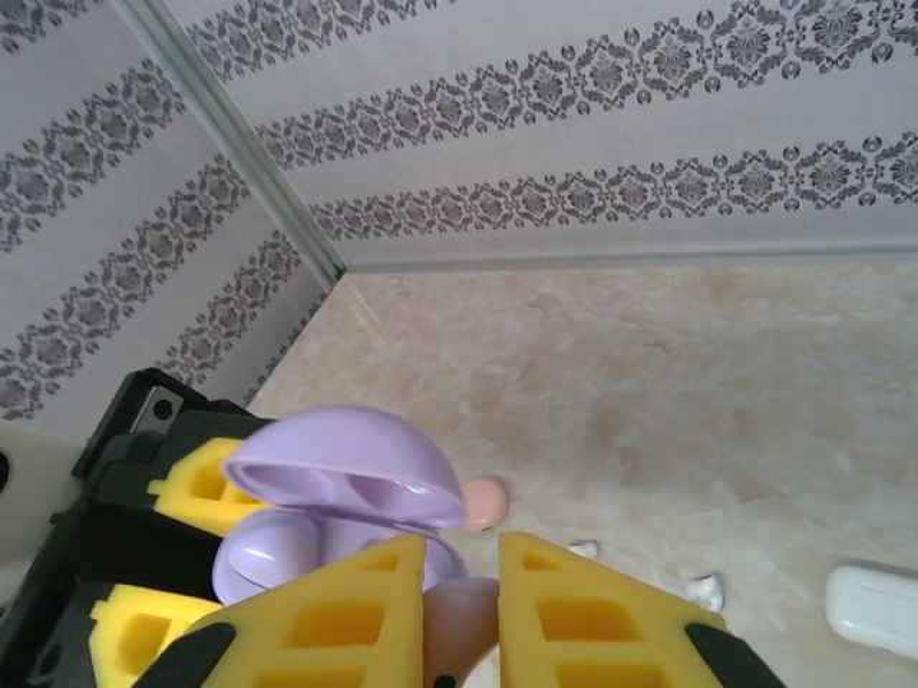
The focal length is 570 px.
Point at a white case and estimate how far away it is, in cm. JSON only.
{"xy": [875, 591], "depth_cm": 33.4}
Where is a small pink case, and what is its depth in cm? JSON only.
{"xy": [484, 502], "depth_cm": 48.9}
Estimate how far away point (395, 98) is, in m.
0.644
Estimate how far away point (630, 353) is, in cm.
55.6
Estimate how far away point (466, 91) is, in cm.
59.8
